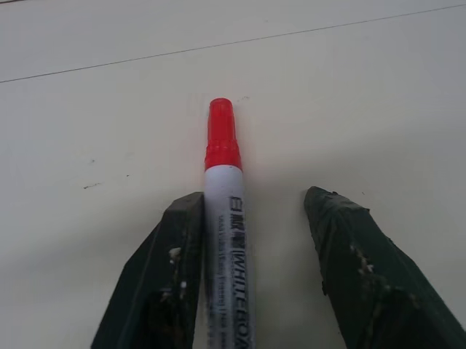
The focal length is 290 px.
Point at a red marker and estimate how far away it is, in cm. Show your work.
Location: (228, 241)
Opposite edges: (205, 224), (245, 223)
Size in the image = √((245 − 205)² + (224 − 223)²) = 40 px
Actual size ≈ 1.3 cm
Depth = focal length × actual size / size in the image = 290 × 1.3 / 40 = 9.4 cm
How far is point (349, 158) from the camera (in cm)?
11.6
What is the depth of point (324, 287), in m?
0.09
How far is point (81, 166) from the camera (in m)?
0.12
